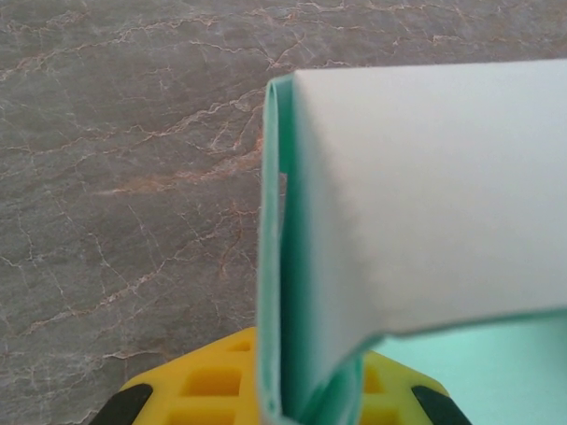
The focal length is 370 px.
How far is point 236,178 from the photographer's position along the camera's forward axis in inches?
8.44

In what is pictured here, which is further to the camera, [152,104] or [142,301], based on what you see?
[152,104]

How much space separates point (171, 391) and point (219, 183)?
0.156 meters

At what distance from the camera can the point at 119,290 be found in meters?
0.172

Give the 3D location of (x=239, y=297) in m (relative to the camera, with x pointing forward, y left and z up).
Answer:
(0.190, 0.023, -0.044)

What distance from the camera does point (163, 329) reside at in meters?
0.172

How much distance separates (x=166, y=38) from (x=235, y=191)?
11.3 cm

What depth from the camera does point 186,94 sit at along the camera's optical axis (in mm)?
223

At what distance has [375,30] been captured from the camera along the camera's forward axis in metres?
0.311

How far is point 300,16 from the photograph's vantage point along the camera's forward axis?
0.936 ft

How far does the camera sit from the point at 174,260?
7.30 inches

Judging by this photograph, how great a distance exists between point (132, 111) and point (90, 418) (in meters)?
0.155

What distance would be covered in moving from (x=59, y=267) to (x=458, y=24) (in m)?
0.396

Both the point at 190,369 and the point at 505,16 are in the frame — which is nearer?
the point at 190,369

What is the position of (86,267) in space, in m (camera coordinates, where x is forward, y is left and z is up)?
(0.170, 0.093, -0.026)

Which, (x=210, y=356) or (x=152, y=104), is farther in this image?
(x=152, y=104)

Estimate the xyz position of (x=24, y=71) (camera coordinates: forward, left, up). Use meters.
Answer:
(0.194, 0.141, 0.077)

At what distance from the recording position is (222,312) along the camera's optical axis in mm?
184

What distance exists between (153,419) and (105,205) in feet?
0.497

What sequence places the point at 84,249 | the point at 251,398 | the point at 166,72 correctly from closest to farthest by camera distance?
the point at 251,398 → the point at 84,249 → the point at 166,72

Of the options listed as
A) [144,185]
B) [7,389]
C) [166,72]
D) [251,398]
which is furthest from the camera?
[166,72]

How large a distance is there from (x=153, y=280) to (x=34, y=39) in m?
0.154

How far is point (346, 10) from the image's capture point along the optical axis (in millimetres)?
307
